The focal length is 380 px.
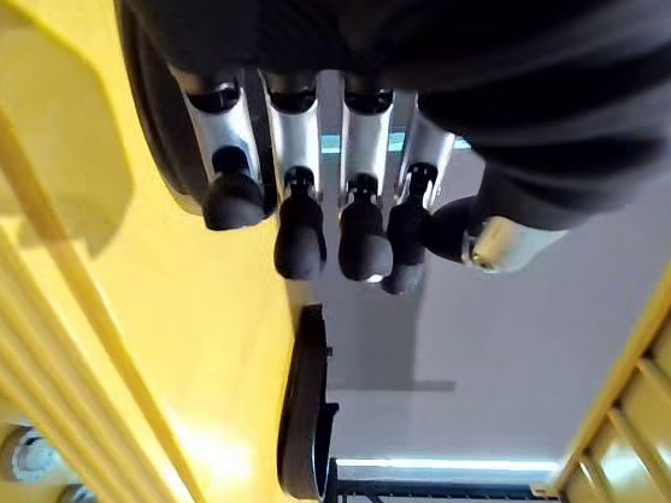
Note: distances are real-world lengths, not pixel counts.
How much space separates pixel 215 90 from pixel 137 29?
4.24 inches

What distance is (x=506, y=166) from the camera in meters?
0.063

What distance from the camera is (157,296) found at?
0.629ft

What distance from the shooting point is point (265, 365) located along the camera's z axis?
1.243 ft

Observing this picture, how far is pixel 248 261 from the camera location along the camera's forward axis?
0.328 metres

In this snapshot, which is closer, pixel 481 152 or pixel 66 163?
pixel 481 152

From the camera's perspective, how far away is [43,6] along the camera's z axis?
127mm

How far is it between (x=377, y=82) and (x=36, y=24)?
0.119 m

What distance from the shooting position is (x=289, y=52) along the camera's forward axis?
0.072m

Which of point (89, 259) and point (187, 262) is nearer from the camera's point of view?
point (89, 259)

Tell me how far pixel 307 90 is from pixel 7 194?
10.6 cm

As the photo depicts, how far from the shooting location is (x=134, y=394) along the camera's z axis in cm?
18.0

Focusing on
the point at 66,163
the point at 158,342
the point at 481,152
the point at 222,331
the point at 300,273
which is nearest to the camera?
the point at 481,152

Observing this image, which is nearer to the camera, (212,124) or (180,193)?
(212,124)

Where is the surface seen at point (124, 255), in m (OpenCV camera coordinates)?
(-0.095, 0.002, 0.169)

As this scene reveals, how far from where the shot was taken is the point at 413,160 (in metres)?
0.116

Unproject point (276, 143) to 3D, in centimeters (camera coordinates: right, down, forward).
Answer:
(-1.7, -3.0, 11.0)

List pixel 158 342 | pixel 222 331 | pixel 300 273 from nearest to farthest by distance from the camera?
pixel 300 273
pixel 158 342
pixel 222 331

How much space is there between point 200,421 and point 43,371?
102 mm

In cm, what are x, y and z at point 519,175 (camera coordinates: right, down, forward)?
(3.0, -1.2, 6.3)

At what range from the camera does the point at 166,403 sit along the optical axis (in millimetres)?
199

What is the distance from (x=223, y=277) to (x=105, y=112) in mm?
140

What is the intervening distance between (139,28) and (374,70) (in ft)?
0.480
